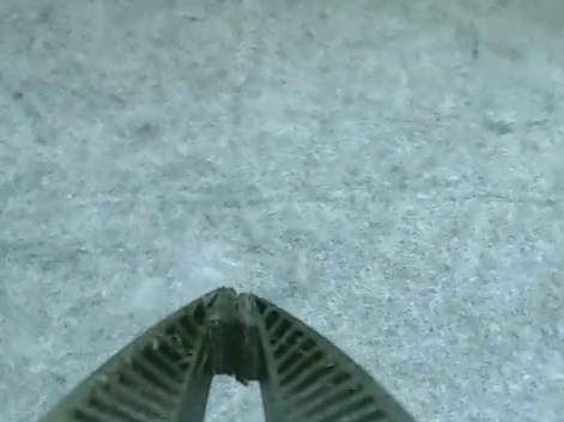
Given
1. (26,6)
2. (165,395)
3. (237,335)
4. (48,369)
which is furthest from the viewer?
(26,6)

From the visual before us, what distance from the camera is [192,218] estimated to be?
9.44 inches

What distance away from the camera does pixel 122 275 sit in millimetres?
232

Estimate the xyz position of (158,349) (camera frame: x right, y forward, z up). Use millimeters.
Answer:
(-24, 103, -27)

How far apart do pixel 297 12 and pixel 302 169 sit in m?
0.078

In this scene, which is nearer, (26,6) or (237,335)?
(237,335)

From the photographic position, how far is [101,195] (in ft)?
0.774

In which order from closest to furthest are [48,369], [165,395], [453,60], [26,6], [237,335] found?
[165,395]
[237,335]
[48,369]
[26,6]
[453,60]

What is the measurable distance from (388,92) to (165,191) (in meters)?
0.117

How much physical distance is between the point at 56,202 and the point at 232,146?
8.1 cm

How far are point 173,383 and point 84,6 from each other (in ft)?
0.689

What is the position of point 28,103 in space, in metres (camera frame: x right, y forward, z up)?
(-0.113, 0.238, 0.048)

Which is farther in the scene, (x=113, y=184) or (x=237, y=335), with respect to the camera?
(x=113, y=184)

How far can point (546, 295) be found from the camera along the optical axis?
256 mm

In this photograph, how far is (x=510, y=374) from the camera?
0.248 metres

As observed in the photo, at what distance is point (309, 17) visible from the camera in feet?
0.862

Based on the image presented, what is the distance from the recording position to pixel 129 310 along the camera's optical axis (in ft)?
0.755

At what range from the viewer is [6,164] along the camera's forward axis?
0.764 feet

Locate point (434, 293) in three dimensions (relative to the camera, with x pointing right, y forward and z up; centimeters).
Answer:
(6.9, 24.9, -3.8)

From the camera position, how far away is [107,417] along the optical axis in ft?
0.281

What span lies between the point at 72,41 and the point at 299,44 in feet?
0.346
